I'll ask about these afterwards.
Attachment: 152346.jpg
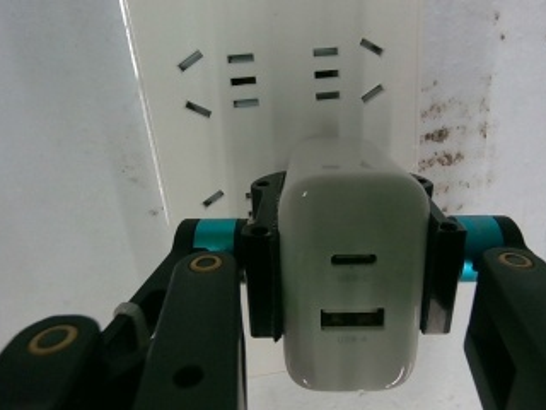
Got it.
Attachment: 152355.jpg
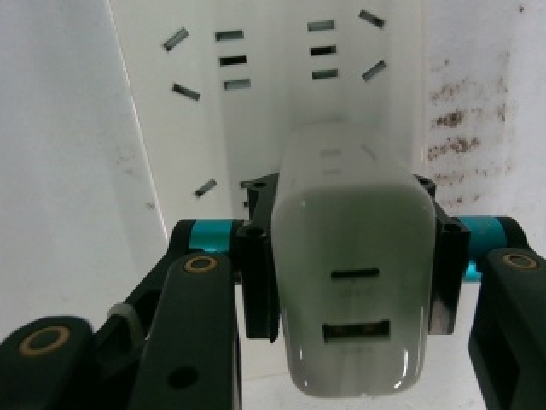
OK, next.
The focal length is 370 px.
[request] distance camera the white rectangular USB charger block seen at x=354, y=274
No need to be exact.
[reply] I'd estimate 7 cm.
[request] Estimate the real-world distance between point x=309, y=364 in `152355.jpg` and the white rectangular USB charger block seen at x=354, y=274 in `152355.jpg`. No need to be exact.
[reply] That's roughly 2 cm.
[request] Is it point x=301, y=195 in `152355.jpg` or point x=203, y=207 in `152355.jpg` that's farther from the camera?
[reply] That would be point x=203, y=207 in `152355.jpg`.
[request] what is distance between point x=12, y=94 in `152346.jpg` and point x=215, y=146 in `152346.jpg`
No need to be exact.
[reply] Best guess: 8 cm.
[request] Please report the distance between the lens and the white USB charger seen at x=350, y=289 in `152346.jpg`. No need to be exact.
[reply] Maybe 8 cm.
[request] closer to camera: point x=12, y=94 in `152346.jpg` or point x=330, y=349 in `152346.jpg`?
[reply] It looks like point x=330, y=349 in `152346.jpg` is nearer.
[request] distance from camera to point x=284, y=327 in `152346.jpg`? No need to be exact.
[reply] Somewhere near 9 cm.
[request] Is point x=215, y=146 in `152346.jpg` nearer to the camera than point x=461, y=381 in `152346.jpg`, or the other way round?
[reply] Point x=215, y=146 in `152346.jpg` is closer.
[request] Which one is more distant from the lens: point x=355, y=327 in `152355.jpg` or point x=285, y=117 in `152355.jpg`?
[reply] The more distant is point x=285, y=117 in `152355.jpg`.
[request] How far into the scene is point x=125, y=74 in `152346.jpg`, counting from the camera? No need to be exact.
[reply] About 13 cm from the camera.
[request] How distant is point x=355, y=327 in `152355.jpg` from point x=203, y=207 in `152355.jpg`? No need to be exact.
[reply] My estimate is 6 cm.
